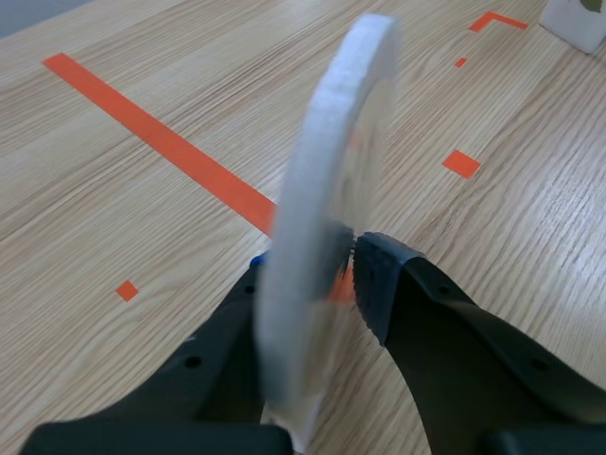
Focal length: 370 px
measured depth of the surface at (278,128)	23.8 cm
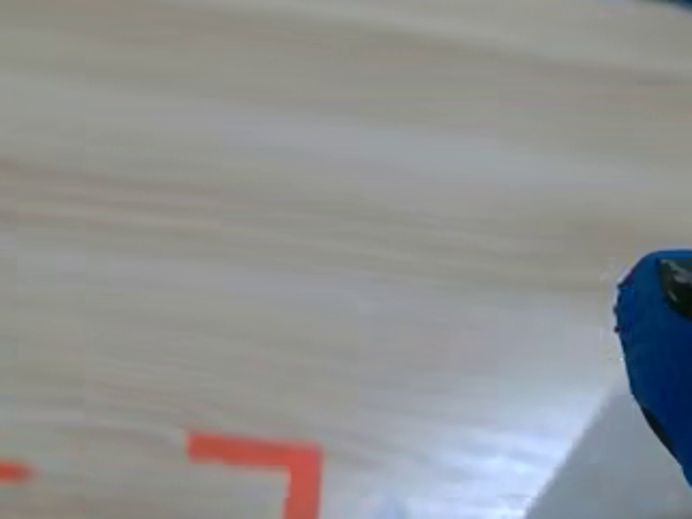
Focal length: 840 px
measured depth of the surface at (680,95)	42.3 cm
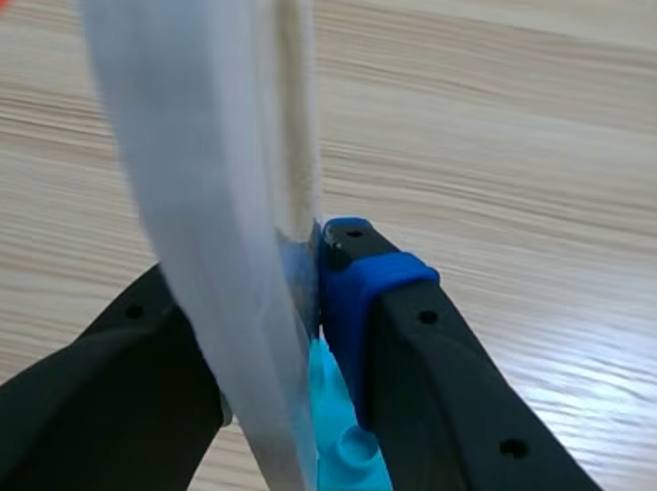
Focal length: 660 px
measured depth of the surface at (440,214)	30.5 cm
